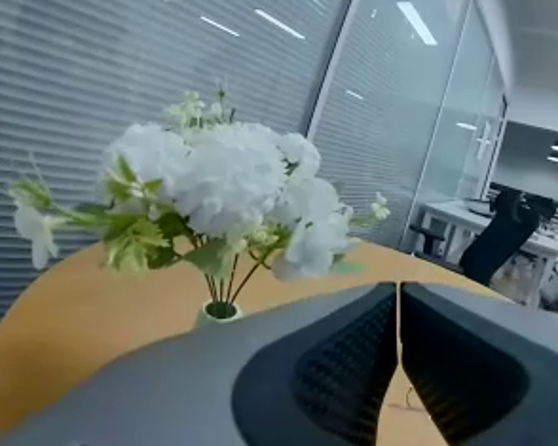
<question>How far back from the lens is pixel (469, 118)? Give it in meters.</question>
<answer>Depth: 1.971 meters.</answer>
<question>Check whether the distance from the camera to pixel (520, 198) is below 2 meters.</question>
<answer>yes</answer>
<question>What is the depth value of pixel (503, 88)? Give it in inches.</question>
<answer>I'd say 99.1 inches.</answer>
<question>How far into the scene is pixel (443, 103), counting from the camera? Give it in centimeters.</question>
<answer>Approximately 150.2 centimeters.</answer>
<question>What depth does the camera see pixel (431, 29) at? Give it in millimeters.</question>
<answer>The camera is 1098 millimeters from pixel (431, 29).</answer>
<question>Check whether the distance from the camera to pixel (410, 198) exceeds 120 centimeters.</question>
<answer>yes</answer>
